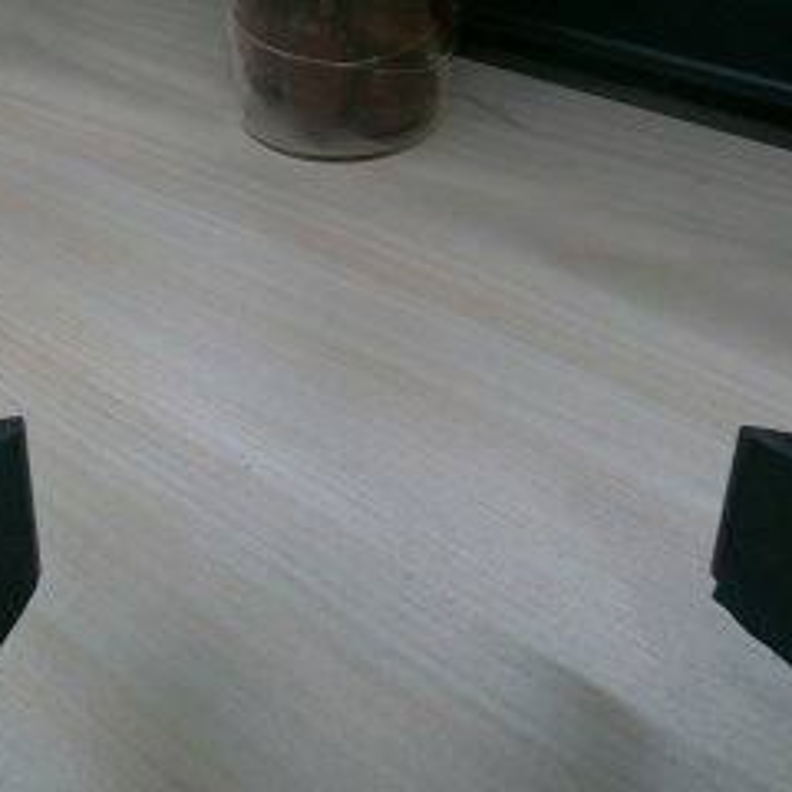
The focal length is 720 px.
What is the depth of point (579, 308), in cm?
16.3
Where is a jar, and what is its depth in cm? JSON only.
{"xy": [344, 61], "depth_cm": 18.7}
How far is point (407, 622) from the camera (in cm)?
11.8
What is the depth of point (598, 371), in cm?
15.1
